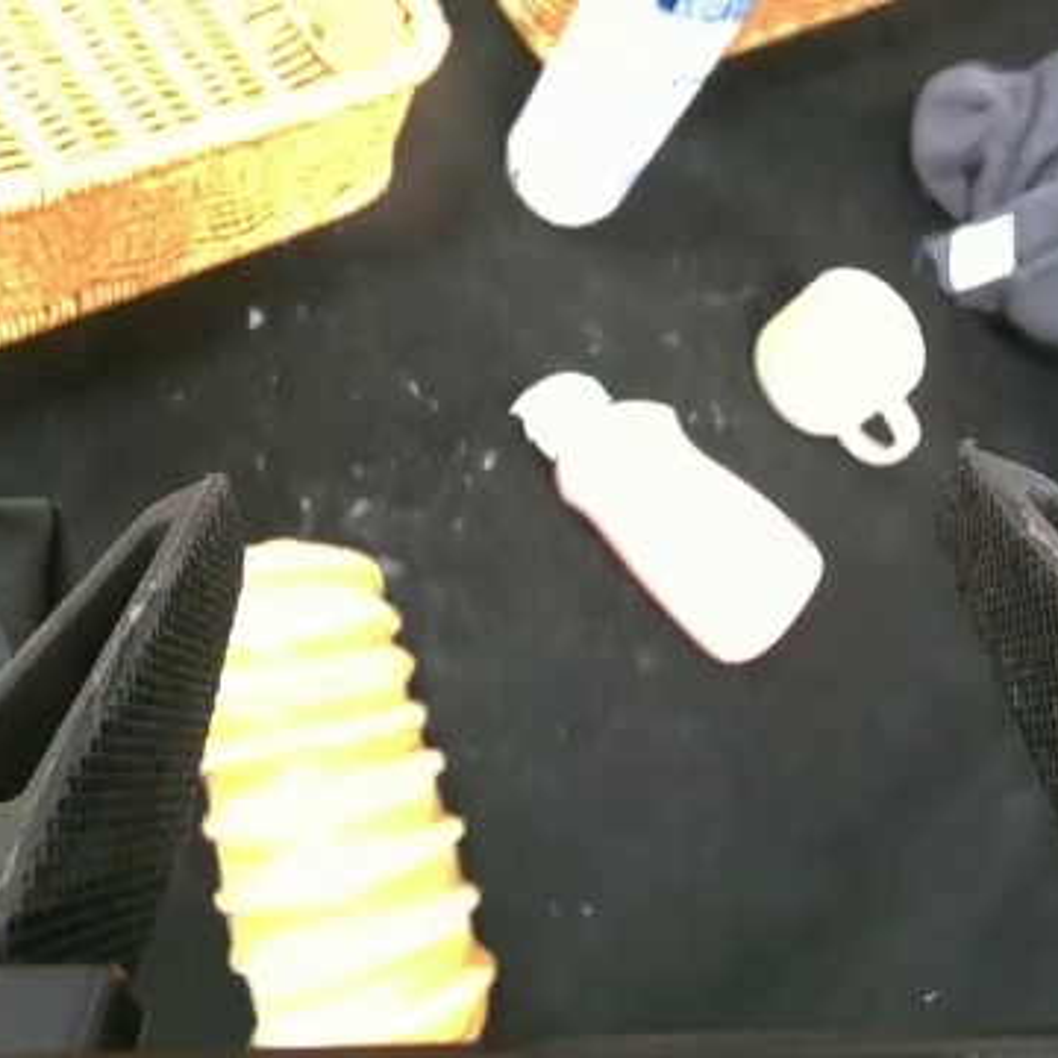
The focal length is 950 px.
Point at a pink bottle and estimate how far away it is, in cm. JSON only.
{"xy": [686, 542], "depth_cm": 31.6}
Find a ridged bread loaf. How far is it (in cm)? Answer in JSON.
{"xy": [339, 794], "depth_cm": 23.8}
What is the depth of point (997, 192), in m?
0.444
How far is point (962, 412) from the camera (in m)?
0.424
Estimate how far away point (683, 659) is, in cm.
33.2
